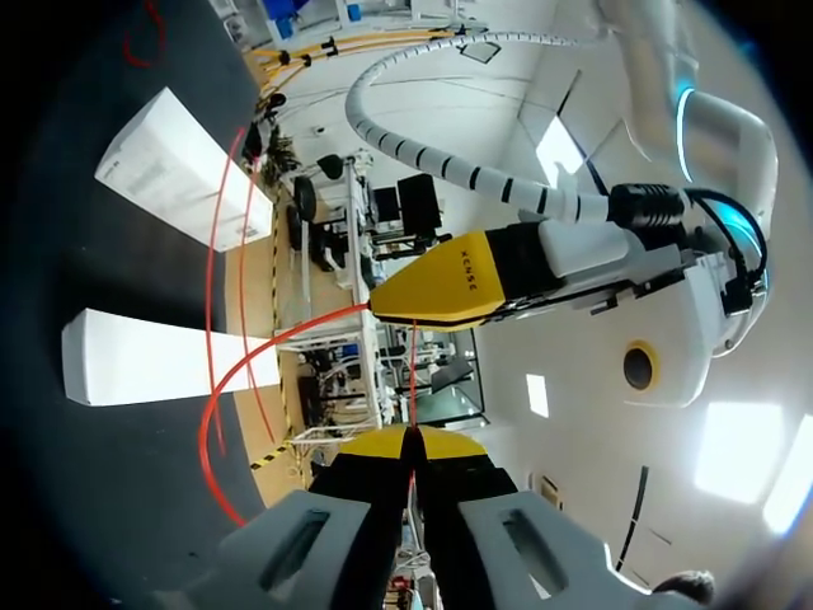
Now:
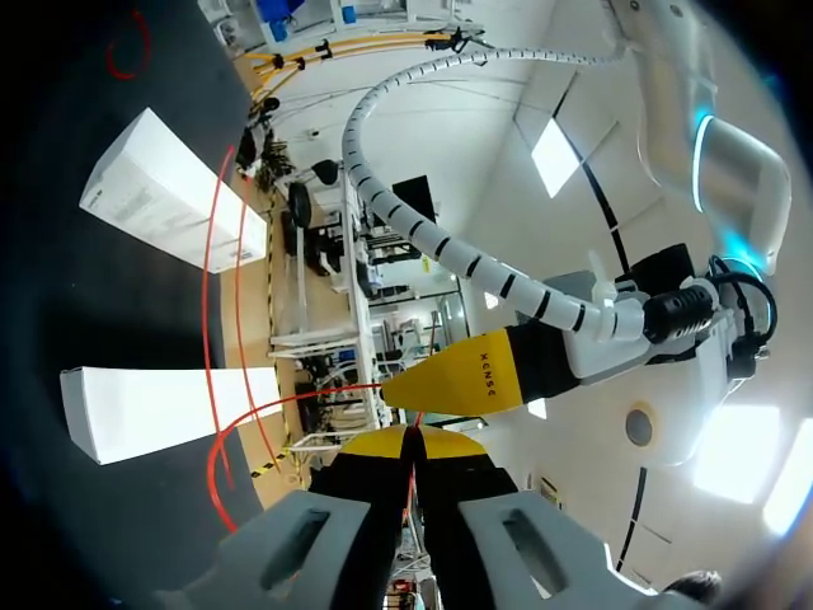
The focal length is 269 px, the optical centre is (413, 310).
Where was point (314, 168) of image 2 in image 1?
[319, 162]
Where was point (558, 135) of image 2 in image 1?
[562, 132]
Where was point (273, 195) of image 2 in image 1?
[279, 189]
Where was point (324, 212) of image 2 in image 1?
[329, 208]
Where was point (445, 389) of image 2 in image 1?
[429, 291]
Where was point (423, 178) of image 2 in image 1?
[428, 174]
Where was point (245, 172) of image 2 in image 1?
[251, 166]
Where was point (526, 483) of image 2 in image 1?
[527, 483]
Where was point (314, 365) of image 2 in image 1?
[317, 359]
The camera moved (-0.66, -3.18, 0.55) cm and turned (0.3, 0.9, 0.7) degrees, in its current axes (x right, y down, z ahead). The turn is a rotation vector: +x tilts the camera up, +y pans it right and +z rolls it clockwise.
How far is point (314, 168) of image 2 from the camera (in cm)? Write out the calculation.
Match in image 1: (319, 162)
Lens distortion: too large to triangulate
Estimated depth ≈ 146.6 cm
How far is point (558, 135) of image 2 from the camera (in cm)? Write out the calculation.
Match in image 1: (562, 132)
Lens distortion: too large to triangulate
Estimated depth ≈ 176.6 cm
